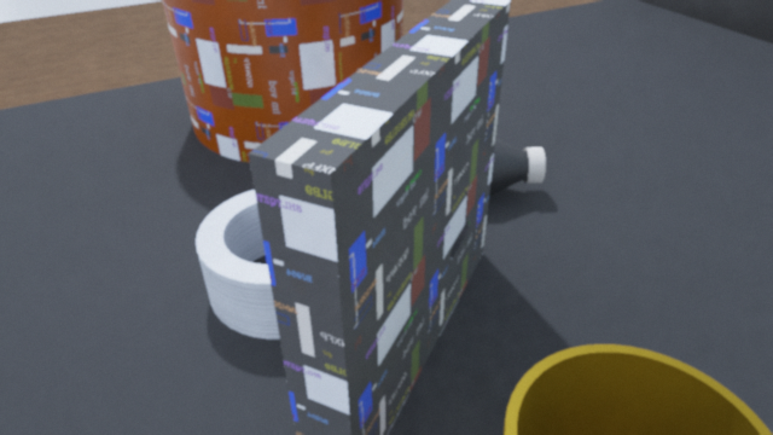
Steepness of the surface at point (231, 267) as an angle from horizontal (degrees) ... 0
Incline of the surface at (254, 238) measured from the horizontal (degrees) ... 90
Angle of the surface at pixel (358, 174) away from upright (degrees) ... 0
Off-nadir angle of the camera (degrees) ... 54
